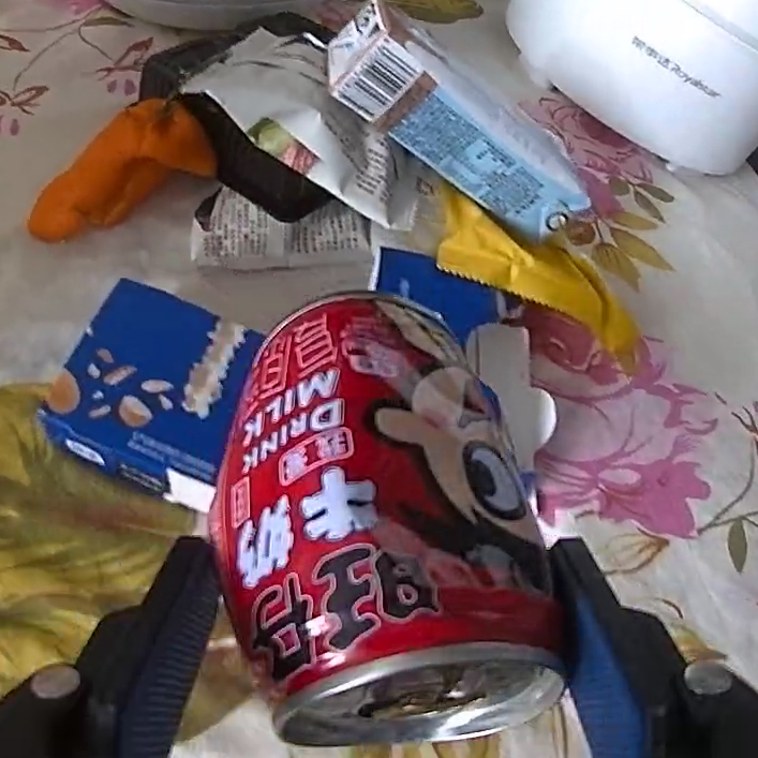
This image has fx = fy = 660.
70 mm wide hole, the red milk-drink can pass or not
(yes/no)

Yes

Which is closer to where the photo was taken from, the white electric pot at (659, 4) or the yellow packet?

The yellow packet, I think.

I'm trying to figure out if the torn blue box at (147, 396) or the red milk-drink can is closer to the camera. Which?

Looks like the red milk-drink can.

